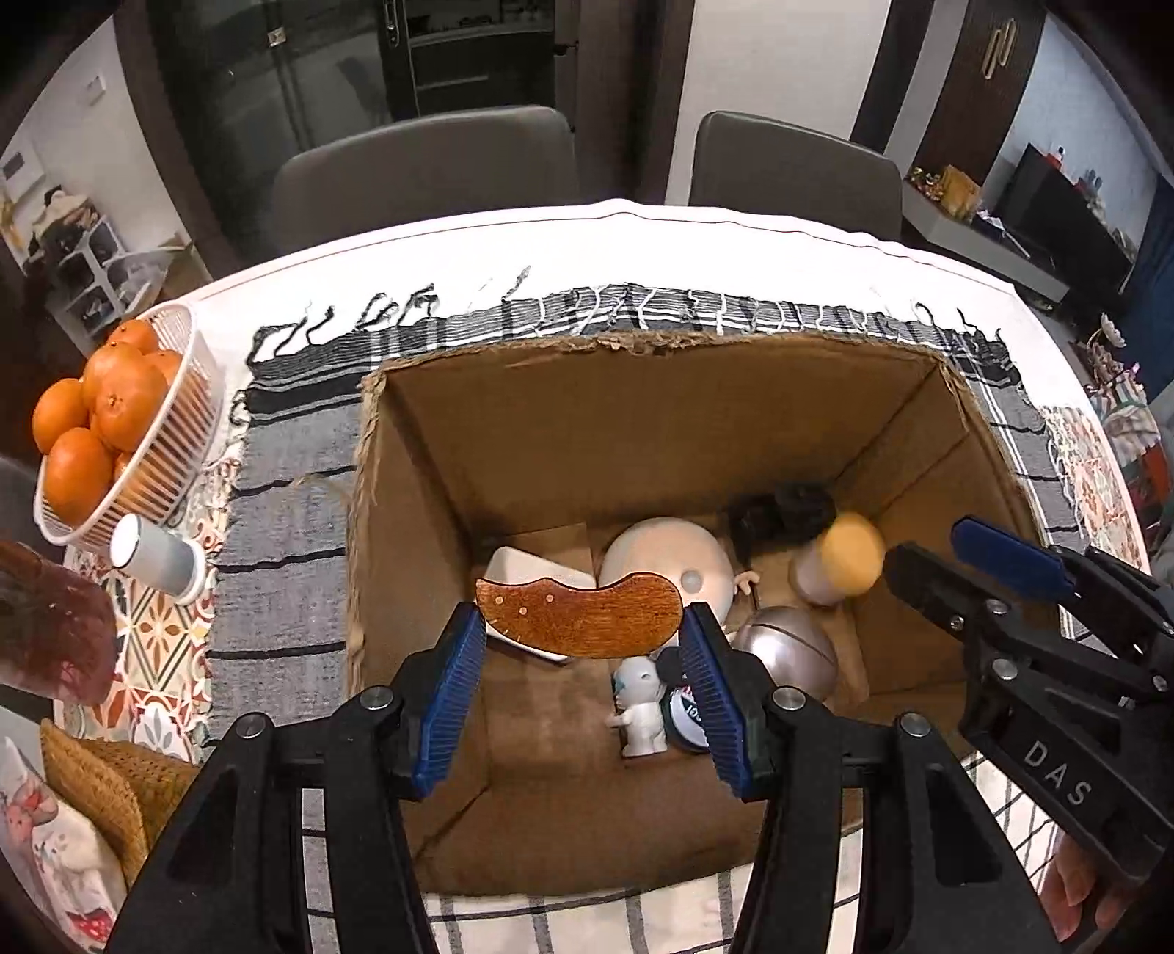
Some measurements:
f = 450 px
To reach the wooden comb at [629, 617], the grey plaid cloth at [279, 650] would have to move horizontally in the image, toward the right.
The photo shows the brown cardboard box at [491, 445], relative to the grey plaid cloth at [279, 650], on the right.
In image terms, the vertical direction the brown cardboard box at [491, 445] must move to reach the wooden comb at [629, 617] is down.
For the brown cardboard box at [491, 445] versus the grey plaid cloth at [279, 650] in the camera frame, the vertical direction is up.
